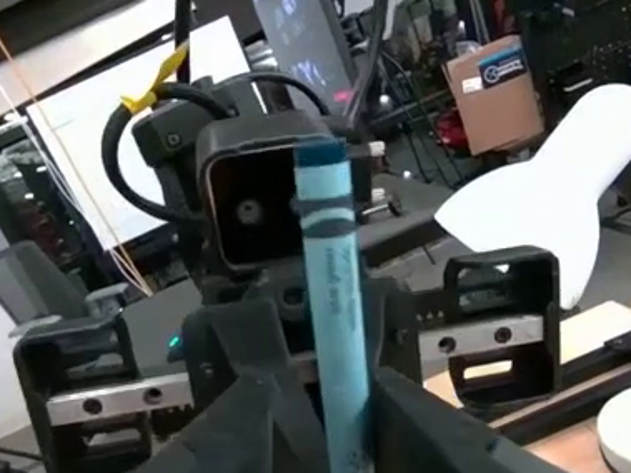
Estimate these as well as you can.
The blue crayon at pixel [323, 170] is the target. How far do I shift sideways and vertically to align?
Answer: Move 0.1 inches left and 1.8 inches up to align with the blue crayon at pixel [323, 170].
